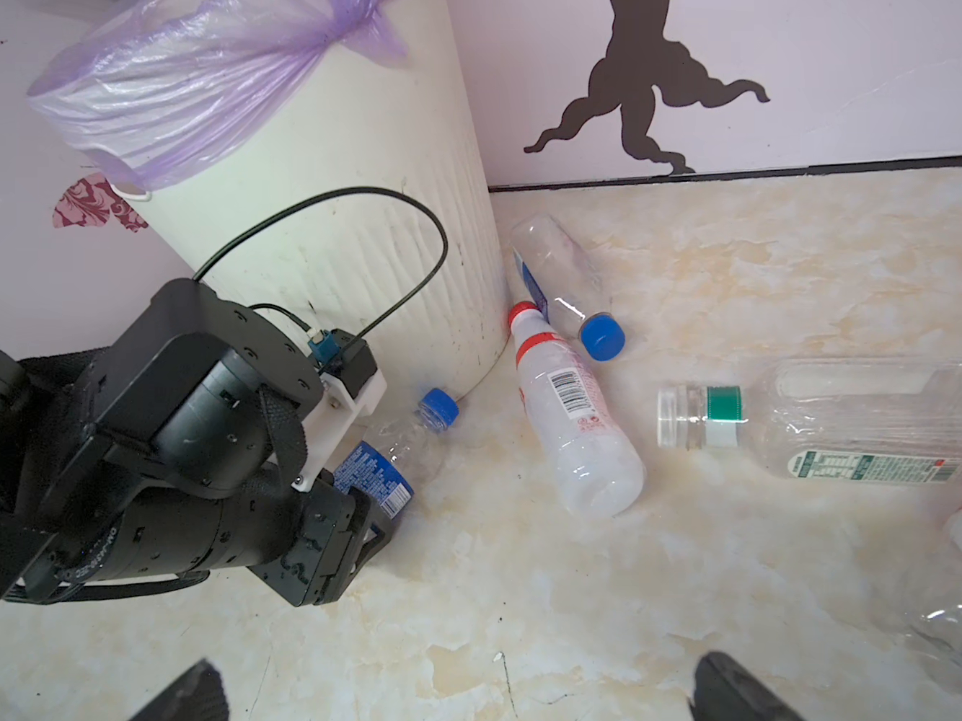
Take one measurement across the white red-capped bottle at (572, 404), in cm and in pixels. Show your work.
True size ≈ 5.2 cm
Opposite edges: (531, 424), (601, 392)
Apparent size = √((601 − 531)² + (424 − 392)²) = 77 px
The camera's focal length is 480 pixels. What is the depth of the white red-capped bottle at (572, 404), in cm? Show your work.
Depth = focal length × true size / apparent size = 480 × 5.2 / 77 = 32.4 cm
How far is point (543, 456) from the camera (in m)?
0.380
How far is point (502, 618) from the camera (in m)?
0.320
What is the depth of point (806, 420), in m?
0.278
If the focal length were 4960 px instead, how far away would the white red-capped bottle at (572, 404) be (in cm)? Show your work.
Depth = focal length × true size / apparent size = 4960 × 5.2 / 77 = 335.0 cm
